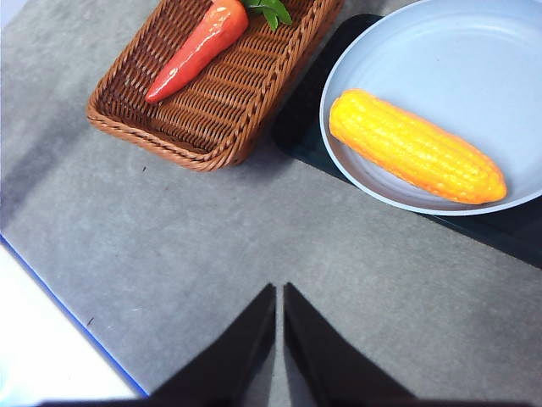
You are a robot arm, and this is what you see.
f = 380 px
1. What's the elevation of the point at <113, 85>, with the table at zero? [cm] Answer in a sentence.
The point at <113, 85> is 5.5 centimetres above the table.
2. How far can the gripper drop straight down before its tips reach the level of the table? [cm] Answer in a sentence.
To bring its tips level with the table, the hand must descend 16.5 centimetres.
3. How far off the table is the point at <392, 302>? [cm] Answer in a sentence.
The point at <392, 302> is 0.0 centimetres above the table.
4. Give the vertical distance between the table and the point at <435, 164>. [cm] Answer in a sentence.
The point at <435, 164> is 4.3 centimetres above the table.
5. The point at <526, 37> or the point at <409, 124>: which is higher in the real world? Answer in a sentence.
The one that's higher is the point at <409, 124>.
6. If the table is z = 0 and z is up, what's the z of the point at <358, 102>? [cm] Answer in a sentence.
The point at <358, 102> is 5.2 centimetres above the table.
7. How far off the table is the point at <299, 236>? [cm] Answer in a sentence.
Measured up from the table, the point at <299, 236> is at 0.0 centimetres.
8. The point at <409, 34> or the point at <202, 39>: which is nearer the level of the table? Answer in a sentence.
Of the point at <409, 34> and the point at <202, 39>, the point at <409, 34> is lower.
